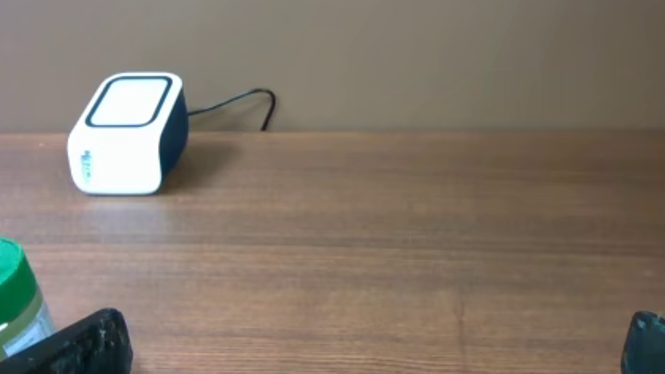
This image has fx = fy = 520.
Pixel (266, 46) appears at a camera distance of 606 millimeters.
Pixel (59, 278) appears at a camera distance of 421 millimeters.
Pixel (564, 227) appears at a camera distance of 441 millimeters.
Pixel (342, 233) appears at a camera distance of 452 millimeters.
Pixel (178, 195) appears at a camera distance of 521 millimeters.
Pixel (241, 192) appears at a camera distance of 521 millimeters.
